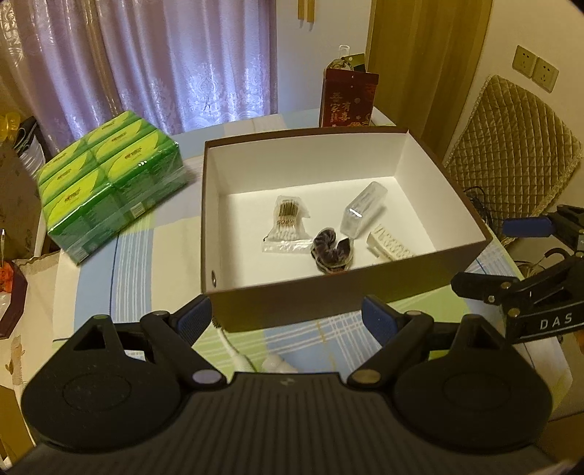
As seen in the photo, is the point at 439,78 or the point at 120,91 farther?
the point at 120,91

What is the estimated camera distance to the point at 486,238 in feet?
0.901

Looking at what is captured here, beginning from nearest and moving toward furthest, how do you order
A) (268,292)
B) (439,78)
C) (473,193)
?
(268,292)
(439,78)
(473,193)

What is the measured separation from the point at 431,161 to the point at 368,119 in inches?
7.86

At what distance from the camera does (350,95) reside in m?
0.472

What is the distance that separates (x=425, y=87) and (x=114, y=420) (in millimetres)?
950

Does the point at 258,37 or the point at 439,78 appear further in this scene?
the point at 258,37

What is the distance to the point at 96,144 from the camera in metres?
0.418

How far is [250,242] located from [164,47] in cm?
124.1

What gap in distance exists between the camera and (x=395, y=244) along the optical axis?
0.350 m

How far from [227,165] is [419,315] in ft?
1.231

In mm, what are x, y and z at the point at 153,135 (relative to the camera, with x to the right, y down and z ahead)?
(-239, -174, 423)

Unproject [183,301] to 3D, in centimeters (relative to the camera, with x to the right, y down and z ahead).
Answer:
(-14.2, 9.4, 34.6)

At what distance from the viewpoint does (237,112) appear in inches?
57.14

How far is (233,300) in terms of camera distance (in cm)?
24.7

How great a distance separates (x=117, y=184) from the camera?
359 mm

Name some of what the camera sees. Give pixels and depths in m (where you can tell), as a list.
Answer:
- white wad (277, 363): 0.277 m
- white ribbed strip (390, 246): 0.348 m
- red gift bag (346, 96): 0.476 m
- dark scrunchie (332, 252): 0.355 m
- quilted chair (511, 154): 0.618 m
- clear plastic case (362, 211)

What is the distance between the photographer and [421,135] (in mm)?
861
